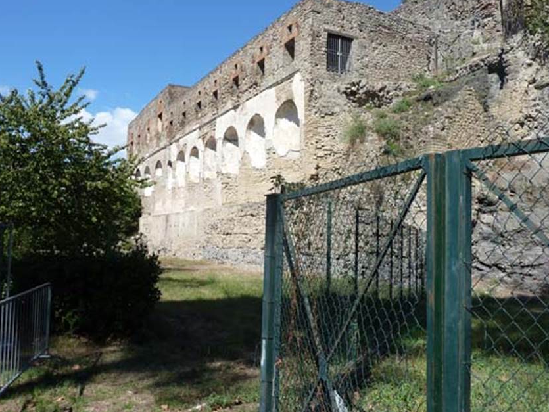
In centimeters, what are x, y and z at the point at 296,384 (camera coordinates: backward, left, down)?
(-377, -17, 135)

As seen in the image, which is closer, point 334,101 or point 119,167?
point 119,167

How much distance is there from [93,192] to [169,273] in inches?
297

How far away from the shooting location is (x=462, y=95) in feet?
47.3

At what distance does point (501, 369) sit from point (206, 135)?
2137 centimetres

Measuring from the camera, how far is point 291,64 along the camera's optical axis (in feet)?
58.2

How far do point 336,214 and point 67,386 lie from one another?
4.28 metres

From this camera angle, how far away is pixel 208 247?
21.2 meters

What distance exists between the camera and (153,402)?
16.2 feet

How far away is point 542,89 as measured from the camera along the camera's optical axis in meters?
12.5

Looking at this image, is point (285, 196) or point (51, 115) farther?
point (51, 115)

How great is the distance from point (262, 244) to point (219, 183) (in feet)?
19.3

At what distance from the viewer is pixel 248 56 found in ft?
67.7

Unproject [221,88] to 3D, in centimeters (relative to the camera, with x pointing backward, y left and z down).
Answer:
(-2320, 248, -555)

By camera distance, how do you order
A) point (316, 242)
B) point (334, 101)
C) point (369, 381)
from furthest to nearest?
1. point (334, 101)
2. point (316, 242)
3. point (369, 381)

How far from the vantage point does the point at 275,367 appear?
139 inches

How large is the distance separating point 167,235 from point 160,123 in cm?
962

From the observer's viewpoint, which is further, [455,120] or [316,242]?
[455,120]

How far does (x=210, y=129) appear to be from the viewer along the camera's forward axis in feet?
80.1

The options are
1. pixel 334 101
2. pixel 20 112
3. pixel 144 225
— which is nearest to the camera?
pixel 20 112

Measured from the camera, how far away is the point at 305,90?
1680cm

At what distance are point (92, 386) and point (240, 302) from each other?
4777 mm

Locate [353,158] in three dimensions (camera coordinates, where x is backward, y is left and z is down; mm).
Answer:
(-15911, -2540, -1550)
